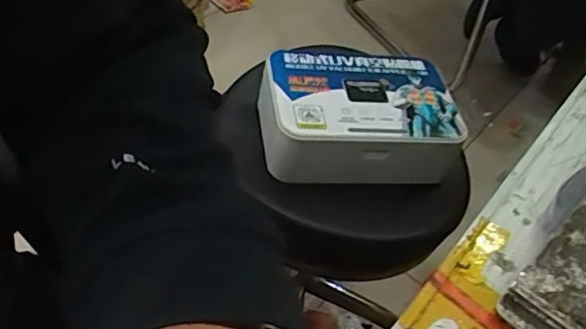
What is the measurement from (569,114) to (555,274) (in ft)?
0.426

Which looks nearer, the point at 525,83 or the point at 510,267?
the point at 510,267

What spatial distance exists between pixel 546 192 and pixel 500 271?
0.192 feet

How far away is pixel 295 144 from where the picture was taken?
627mm

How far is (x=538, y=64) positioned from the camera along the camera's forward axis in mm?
1575

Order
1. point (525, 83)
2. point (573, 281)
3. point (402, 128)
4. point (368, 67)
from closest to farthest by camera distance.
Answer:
point (573, 281)
point (402, 128)
point (368, 67)
point (525, 83)

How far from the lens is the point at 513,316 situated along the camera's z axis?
223 mm

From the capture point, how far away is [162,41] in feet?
0.915

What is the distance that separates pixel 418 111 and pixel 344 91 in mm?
88

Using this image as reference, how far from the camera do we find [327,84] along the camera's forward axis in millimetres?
676

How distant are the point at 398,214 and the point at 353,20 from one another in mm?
1182

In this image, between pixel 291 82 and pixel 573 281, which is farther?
pixel 291 82

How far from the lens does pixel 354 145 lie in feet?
2.049

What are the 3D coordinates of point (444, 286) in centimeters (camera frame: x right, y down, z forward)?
(6.2, 5.0, 23.3)

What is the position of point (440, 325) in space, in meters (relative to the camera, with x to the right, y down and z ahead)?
(0.057, 0.062, 0.222)

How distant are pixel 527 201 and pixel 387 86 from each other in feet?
1.385

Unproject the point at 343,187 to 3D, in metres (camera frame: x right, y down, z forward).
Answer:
(0.059, 0.028, 0.675)

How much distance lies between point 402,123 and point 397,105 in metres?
0.030

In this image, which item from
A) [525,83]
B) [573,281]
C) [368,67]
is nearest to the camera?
[573,281]

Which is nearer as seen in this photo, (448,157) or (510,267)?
(510,267)

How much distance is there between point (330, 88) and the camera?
0.666m

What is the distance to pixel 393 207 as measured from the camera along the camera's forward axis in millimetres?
654

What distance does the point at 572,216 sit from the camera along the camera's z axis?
25.3 cm
